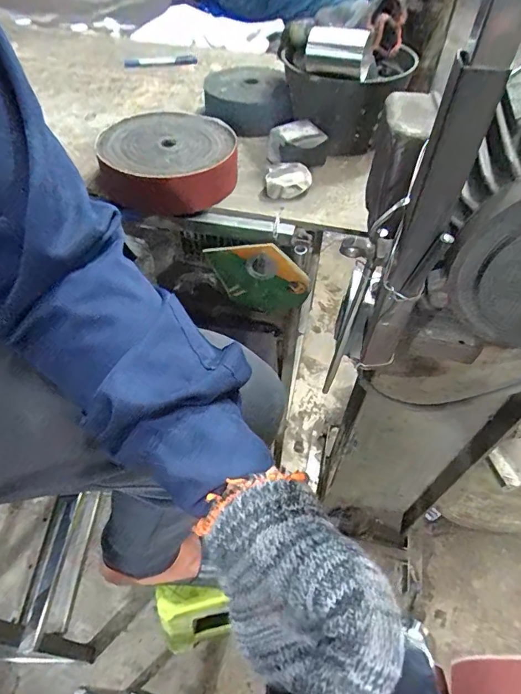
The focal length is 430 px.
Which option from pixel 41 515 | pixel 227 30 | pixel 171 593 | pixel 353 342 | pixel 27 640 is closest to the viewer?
pixel 353 342

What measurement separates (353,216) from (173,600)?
2.041 feet

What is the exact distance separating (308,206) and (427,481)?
565 millimetres

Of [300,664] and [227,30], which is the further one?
[227,30]

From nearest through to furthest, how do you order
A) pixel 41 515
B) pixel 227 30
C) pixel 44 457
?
pixel 44 457
pixel 41 515
pixel 227 30

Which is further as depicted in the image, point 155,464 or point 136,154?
point 136,154

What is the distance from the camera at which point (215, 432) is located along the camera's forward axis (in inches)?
10.63

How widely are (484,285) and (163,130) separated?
45.2cm

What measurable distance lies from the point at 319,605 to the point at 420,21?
2005mm

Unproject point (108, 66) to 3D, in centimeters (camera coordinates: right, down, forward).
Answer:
(-28.9, -53.3, 81.8)

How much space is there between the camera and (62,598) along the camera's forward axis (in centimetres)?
73.1

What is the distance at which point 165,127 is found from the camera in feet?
1.867

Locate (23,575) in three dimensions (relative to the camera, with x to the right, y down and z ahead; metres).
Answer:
(-0.515, 0.497, 0.936)

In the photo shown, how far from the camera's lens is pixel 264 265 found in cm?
52.3

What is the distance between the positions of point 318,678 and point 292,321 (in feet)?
1.485

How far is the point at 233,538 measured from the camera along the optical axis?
24.0 centimetres

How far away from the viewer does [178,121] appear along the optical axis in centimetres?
57.8

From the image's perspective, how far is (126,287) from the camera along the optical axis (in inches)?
11.62

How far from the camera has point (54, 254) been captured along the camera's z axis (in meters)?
0.264

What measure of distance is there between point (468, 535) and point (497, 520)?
0.522ft

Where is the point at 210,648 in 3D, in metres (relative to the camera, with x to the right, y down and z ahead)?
(-0.100, 0.605, 0.864)

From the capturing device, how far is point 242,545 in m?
0.234

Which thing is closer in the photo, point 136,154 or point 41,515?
point 136,154
